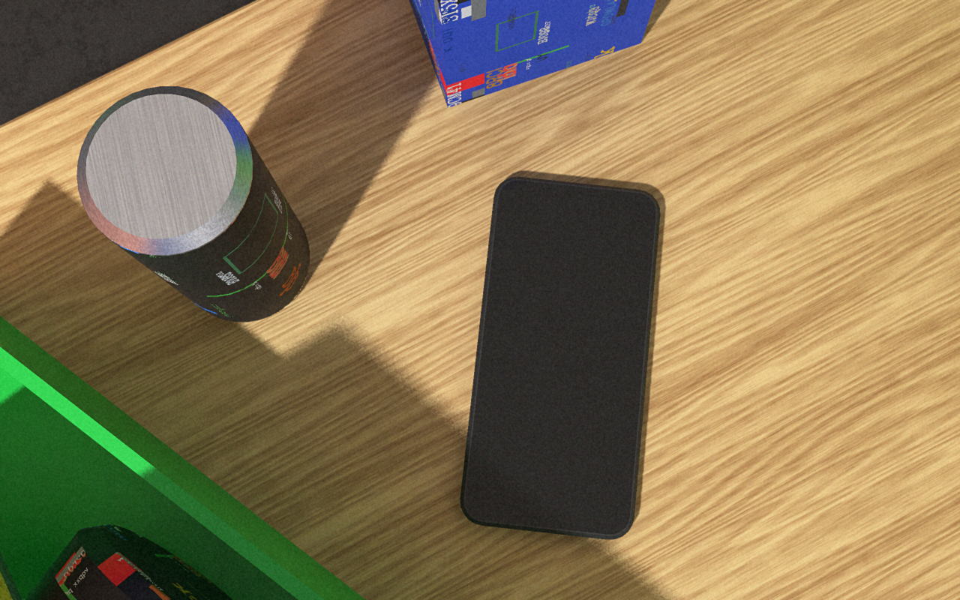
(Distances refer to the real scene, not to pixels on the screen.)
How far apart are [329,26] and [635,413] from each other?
0.678ft

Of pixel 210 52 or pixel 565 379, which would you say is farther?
pixel 210 52

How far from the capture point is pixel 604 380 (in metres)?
0.47

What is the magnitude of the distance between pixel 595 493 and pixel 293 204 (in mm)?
170

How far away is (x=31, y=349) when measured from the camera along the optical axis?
457mm

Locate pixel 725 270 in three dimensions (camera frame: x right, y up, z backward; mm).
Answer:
(100, 12, -488)

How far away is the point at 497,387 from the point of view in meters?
0.47

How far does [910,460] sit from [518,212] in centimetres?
18.4

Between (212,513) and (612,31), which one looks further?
(612,31)

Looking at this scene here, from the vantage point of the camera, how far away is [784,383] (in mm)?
480

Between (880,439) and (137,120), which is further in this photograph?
(880,439)

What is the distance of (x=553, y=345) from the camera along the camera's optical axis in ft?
1.56

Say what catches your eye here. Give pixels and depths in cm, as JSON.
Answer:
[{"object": "can", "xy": [193, 202], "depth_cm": 35.5}]

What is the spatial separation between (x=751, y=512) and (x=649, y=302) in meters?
0.09

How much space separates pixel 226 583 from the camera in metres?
0.46

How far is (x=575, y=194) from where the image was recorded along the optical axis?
48.5 cm

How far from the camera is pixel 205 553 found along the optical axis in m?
0.47

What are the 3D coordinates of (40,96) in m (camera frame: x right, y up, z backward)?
(-0.464, 0.215, -1.263)
